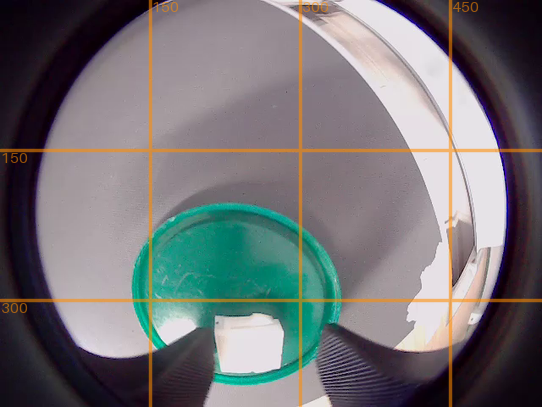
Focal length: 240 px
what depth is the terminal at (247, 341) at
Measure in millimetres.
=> 70 mm.
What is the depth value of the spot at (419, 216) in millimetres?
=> 100 mm.
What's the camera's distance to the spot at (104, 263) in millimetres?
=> 74 mm.
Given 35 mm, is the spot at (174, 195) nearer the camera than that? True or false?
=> False.
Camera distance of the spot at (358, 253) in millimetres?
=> 94 mm.
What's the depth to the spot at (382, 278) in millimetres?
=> 96 mm.
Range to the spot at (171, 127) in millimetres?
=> 79 mm.
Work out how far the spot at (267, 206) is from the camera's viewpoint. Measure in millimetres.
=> 86 mm.
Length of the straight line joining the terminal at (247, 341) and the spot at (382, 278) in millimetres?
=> 67 mm.
